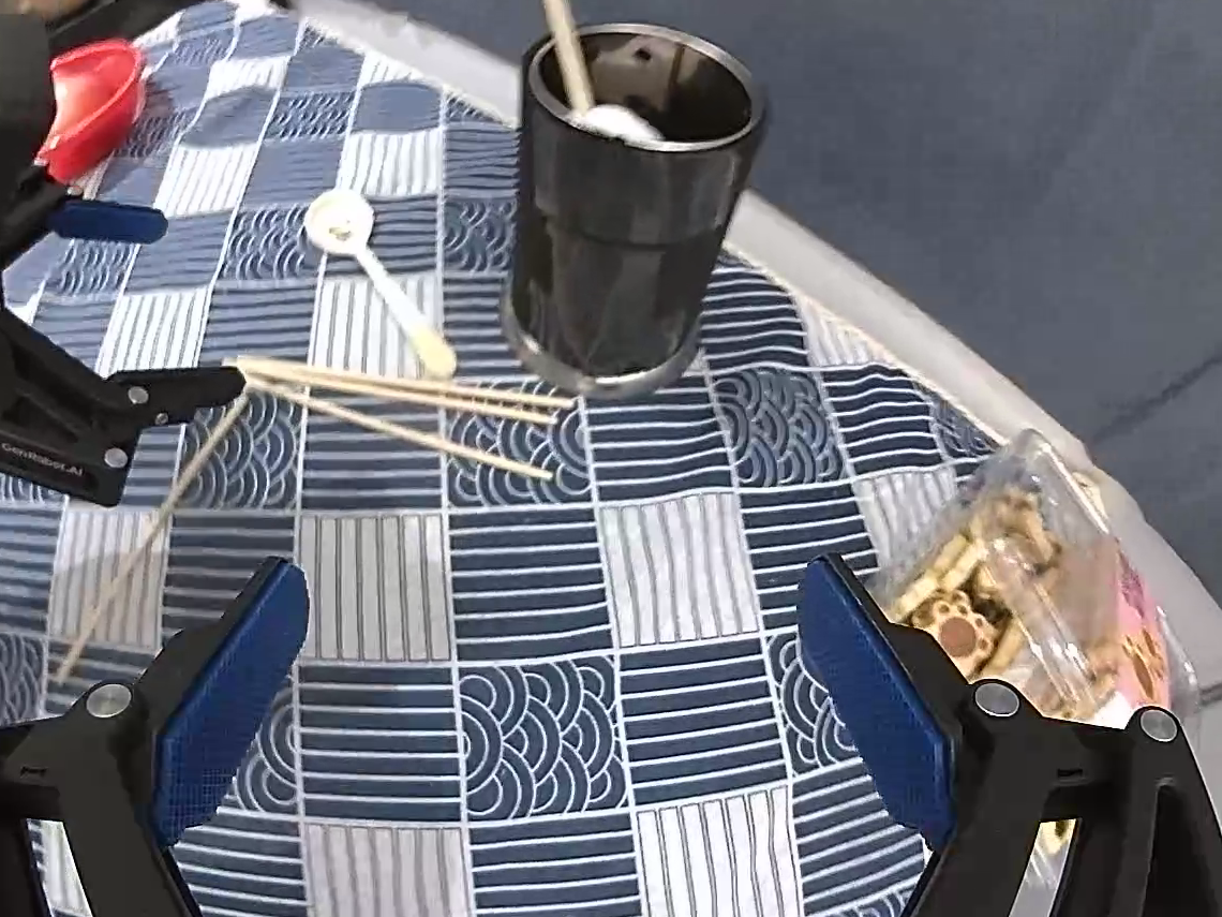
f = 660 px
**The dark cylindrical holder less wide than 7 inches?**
yes

